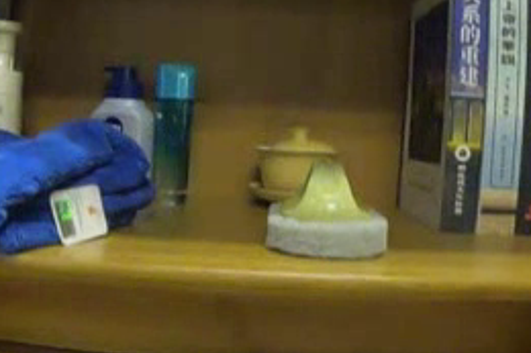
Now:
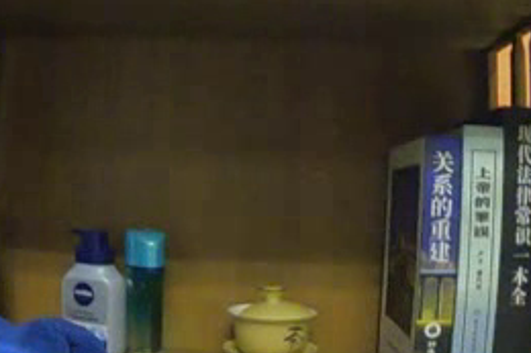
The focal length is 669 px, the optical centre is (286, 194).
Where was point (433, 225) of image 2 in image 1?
[463, 51]
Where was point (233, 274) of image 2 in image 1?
[259, 118]
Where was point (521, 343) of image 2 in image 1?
out of view
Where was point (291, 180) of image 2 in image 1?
[315, 34]
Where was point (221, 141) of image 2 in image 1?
out of view
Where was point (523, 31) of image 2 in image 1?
out of view
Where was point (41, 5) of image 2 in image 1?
out of view
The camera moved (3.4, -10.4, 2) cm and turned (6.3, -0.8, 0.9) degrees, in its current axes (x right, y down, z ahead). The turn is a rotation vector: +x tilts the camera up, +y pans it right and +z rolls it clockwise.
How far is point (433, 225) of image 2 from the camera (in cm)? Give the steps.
Same point in image 1: (463, 51)
Lens distortion: too large to triangulate
Depth by eye ≈ 51.5 cm
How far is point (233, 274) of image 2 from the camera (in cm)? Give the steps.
Same point in image 1: (259, 118)
Lens distortion: too large to triangulate
Depth by eye ≈ 70.1 cm
